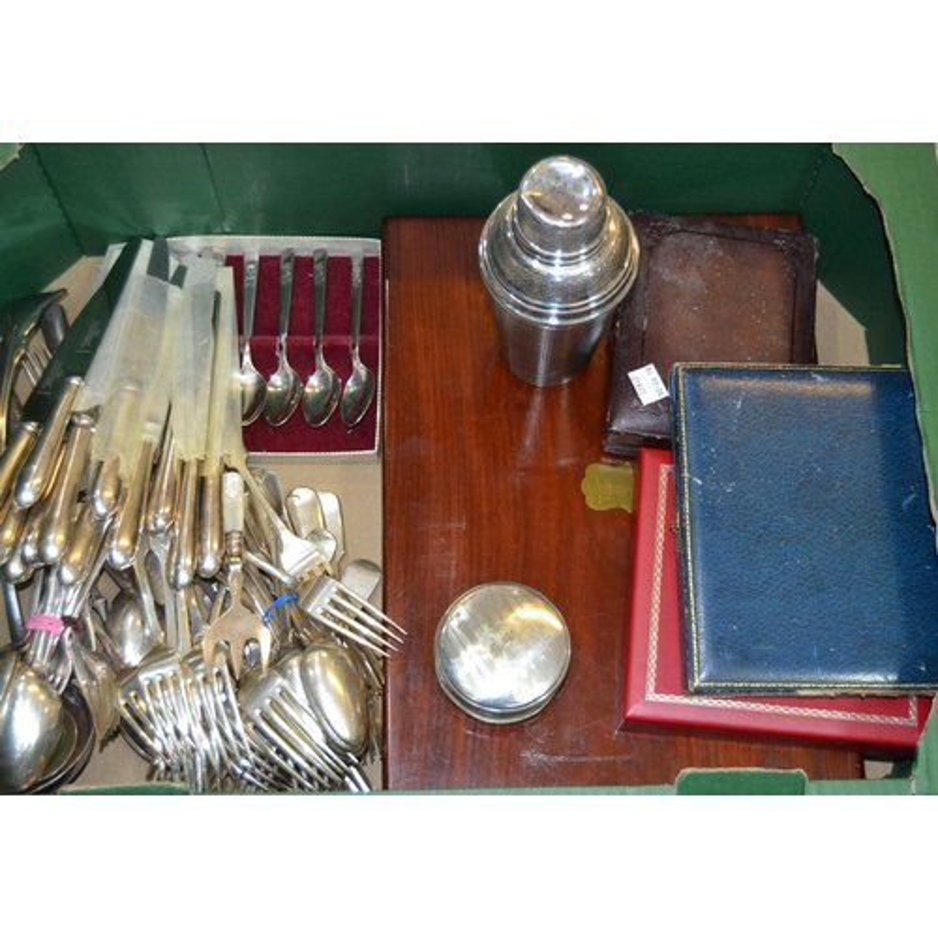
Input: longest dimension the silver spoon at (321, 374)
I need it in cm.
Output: 11.1
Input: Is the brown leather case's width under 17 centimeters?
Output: Yes.
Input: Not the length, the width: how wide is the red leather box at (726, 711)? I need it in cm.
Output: 17.4
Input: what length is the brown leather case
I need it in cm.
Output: 17.1
